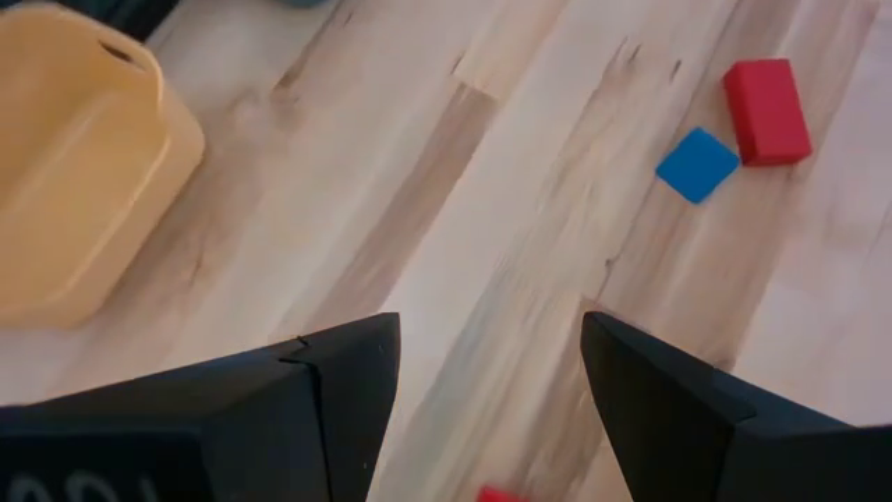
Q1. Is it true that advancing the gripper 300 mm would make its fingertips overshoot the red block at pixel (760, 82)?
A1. Yes

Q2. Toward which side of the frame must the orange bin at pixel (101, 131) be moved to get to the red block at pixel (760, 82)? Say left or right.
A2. Right

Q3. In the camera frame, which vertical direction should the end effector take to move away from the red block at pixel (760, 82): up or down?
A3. Down

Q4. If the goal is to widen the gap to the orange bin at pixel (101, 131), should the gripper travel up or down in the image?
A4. Down

